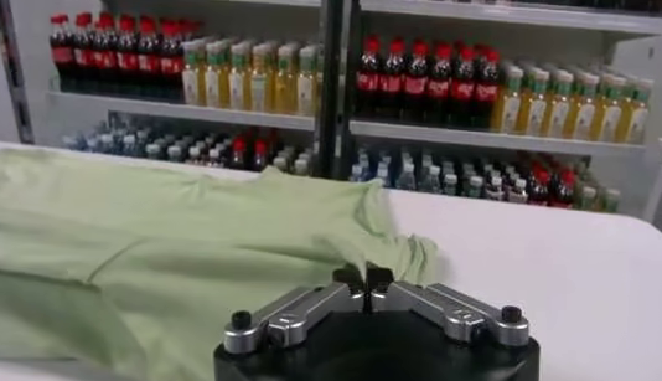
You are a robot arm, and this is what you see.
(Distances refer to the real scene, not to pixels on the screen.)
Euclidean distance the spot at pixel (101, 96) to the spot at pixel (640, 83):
5.3ft
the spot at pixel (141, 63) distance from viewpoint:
4.2ft
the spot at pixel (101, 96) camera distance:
4.3ft
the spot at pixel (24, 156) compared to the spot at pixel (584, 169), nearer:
the spot at pixel (24, 156)
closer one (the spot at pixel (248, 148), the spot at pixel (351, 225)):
the spot at pixel (351, 225)
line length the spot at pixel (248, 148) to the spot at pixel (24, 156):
2.8ft
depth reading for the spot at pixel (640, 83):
3.6ft
